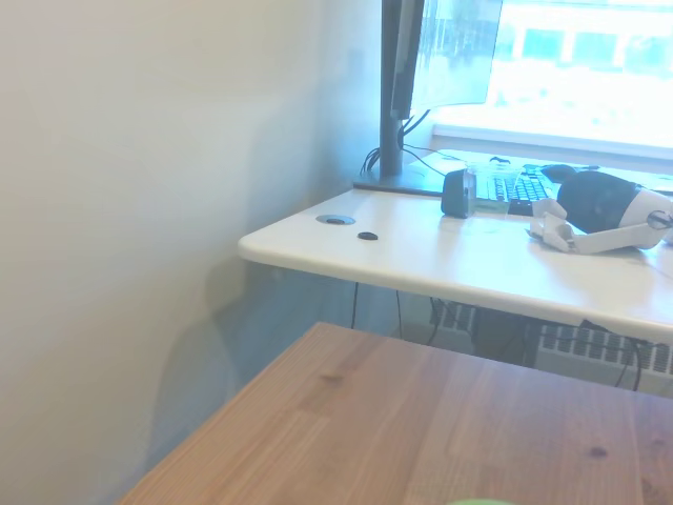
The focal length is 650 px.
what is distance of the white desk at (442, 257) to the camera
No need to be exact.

about 0.85m

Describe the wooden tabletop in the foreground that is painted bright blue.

The wooden tabletop in the foreground isn't painted blue; it is a natural brown with visible grain and knots.

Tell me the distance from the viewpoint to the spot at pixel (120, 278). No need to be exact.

about 0.77m

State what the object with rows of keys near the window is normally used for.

Typing on a computer

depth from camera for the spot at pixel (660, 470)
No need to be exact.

about 0.47m

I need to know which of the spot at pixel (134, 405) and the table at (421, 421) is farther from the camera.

the spot at pixel (134, 405)

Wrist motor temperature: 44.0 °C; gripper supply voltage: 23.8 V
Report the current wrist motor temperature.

The wrist motor temperature is 44.0 °C.

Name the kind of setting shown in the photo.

An office workspace

